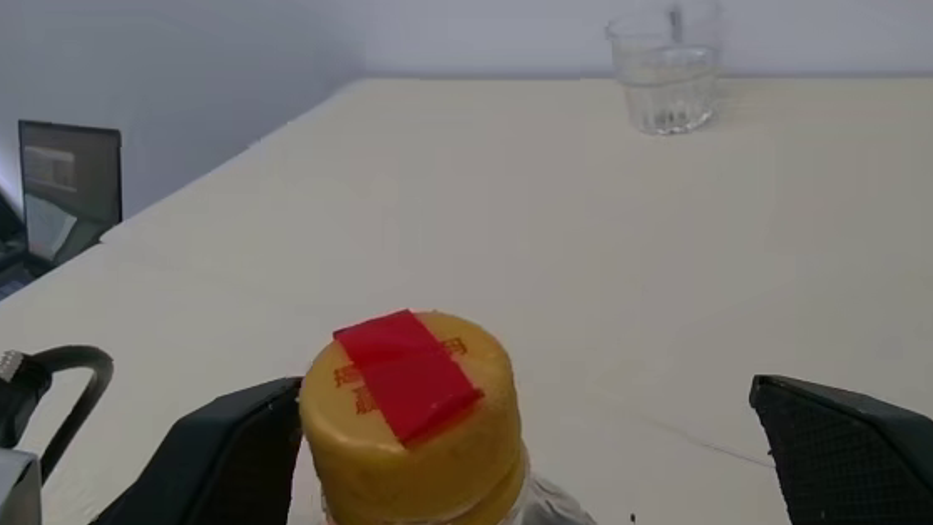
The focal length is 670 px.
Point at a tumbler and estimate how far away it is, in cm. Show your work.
Location: (669, 71)
Opposite edges: (612, 68), (720, 65)
Size in pixels = √((720 − 612)² + (68 − 65)²) = 108 px
Real size ≈ 7.9 cm
Distance = focal length × real size ÷ size in pixels = 670 × 7.9 ÷ 108 = 49.0 cm
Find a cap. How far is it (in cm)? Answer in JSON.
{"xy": [412, 432], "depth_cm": 7.5}
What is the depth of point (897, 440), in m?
0.072
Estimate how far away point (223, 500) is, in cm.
6.9
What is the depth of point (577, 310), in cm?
36.7
